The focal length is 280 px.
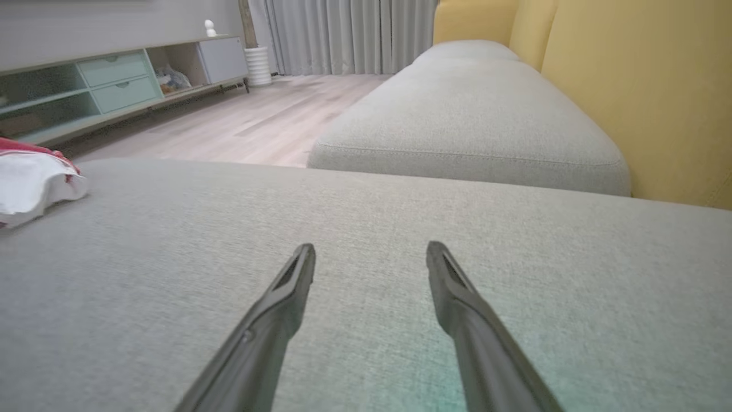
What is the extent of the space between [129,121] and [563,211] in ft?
9.567

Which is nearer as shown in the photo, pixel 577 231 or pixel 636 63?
pixel 577 231

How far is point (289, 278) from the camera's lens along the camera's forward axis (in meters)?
0.096

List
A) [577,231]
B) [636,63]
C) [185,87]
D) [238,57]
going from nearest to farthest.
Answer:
1. [577,231]
2. [636,63]
3. [185,87]
4. [238,57]

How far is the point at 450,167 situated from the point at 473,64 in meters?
0.788

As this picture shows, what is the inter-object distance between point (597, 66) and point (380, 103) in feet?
1.787

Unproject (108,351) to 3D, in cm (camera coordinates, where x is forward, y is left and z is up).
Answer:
(14.1, 13.4, -6.4)

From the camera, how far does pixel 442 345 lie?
0.438 feet

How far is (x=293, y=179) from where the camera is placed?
1.005 ft

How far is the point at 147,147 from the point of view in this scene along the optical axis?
1631mm

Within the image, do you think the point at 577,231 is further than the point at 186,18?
No

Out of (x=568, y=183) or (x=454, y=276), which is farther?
(x=568, y=183)

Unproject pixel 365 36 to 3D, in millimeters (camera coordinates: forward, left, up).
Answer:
(3222, 5, 2218)

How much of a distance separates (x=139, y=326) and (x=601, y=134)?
2.153ft

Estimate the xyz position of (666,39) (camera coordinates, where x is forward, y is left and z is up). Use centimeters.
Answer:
(42.3, -49.0, 30.8)

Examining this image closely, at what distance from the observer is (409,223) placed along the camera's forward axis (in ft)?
0.716

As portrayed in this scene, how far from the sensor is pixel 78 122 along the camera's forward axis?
1565mm

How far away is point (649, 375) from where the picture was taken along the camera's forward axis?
0.385 feet

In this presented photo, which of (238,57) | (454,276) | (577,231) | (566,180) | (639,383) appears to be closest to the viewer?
(454,276)

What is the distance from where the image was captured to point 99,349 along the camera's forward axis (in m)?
0.142

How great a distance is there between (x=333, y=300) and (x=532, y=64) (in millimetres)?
1588

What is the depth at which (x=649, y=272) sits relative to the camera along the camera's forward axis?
0.548ft

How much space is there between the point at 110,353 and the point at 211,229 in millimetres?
106
